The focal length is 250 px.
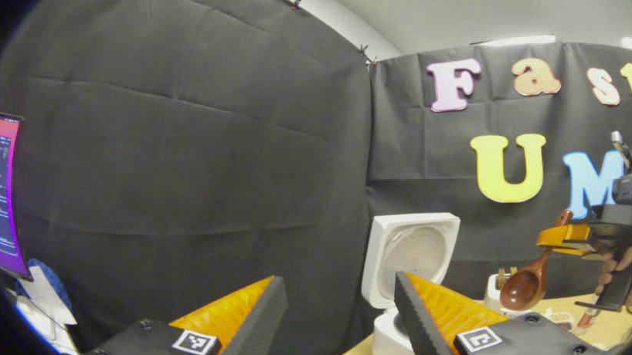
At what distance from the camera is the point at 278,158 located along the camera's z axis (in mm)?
875

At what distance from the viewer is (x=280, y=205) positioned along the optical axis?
0.88 meters

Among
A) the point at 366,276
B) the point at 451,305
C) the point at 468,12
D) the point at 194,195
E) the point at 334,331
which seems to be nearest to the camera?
the point at 451,305

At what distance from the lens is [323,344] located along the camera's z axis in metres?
0.96

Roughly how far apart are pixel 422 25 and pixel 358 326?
3.42m

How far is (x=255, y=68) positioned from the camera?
781 mm

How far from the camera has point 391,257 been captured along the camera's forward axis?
501 millimetres

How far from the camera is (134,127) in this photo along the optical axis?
49.5cm

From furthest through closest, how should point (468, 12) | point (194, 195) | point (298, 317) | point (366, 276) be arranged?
point (468, 12), point (298, 317), point (194, 195), point (366, 276)

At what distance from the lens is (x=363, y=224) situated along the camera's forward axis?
1248mm

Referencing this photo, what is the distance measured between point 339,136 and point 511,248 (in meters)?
0.98

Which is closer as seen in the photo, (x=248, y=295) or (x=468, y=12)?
(x=248, y=295)

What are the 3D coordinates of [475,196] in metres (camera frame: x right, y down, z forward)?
(0.683, 0.100, 0.901)

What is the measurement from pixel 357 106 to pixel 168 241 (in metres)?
1.15

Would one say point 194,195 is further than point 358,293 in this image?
No

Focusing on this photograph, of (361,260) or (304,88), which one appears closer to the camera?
(304,88)

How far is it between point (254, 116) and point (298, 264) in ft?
2.12

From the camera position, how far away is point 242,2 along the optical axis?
2.287 feet

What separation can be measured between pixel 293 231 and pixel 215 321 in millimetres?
845

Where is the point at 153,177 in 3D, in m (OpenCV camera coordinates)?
(-0.425, 0.003, 0.543)

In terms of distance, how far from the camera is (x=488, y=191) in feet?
2.81

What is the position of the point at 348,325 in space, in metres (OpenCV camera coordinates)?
(0.148, 0.888, 1.077)

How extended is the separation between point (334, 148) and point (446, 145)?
0.54 metres
